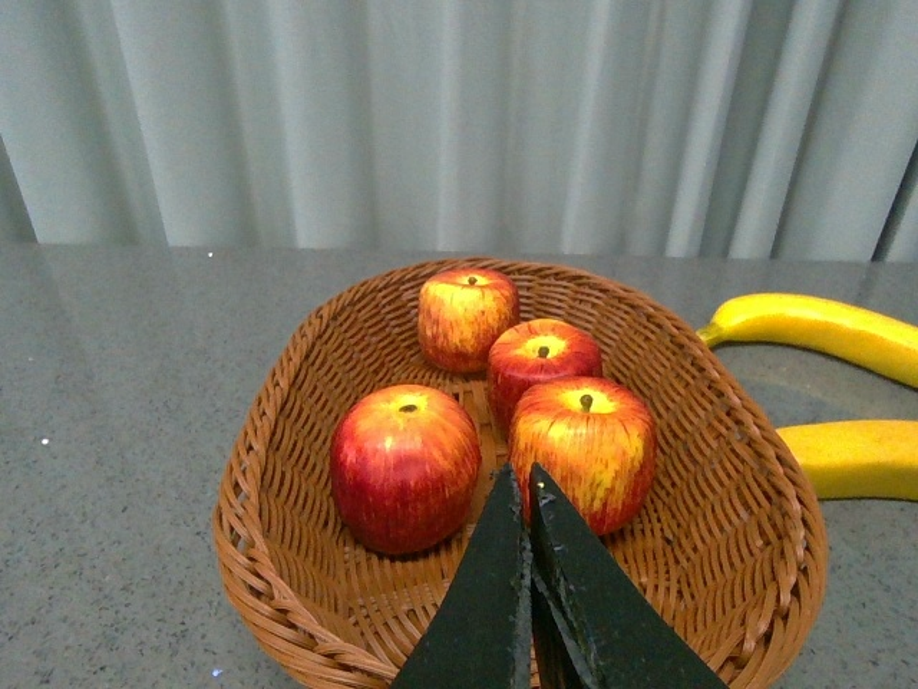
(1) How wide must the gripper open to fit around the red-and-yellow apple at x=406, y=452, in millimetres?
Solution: about 64 millimetres
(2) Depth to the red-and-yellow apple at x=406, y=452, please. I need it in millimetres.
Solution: about 238 millimetres
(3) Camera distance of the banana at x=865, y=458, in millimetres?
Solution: about 305 millimetres
